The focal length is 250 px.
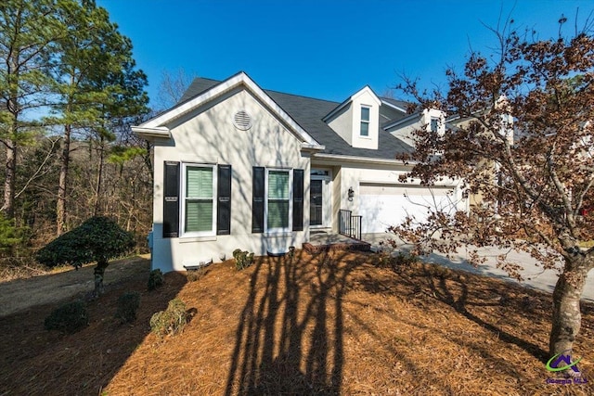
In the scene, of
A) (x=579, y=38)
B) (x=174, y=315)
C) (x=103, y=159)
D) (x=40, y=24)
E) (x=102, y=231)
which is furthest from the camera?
(x=103, y=159)

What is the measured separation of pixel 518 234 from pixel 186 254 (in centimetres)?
625

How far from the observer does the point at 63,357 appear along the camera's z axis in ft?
10.3

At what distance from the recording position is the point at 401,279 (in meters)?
5.15

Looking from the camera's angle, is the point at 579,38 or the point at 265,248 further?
the point at 265,248

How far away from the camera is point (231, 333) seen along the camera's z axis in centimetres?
332

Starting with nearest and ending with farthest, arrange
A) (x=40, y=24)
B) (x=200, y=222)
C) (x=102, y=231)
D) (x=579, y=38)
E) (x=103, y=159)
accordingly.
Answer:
(x=579, y=38) → (x=102, y=231) → (x=200, y=222) → (x=40, y=24) → (x=103, y=159)

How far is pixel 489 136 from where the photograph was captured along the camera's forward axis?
335 centimetres

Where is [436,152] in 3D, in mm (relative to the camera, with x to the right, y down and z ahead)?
(2148, -699, 3854)

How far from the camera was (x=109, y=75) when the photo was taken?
11.3 meters

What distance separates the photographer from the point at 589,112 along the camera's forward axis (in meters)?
2.47

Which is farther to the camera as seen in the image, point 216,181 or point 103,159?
point 103,159

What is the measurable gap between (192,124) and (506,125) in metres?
6.15

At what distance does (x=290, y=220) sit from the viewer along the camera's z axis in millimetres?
7199

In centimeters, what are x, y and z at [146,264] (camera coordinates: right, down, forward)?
(-514, 228, 855)

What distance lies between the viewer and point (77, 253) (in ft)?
15.2

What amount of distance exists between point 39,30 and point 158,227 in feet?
28.3

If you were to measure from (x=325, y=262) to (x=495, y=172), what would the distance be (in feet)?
12.8

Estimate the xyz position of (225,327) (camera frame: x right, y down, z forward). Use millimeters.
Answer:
(-982, 1797, 3465)

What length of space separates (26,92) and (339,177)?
11.4 meters

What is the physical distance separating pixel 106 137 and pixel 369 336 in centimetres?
1281

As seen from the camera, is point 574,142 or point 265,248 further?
point 265,248

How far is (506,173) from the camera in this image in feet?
10.0
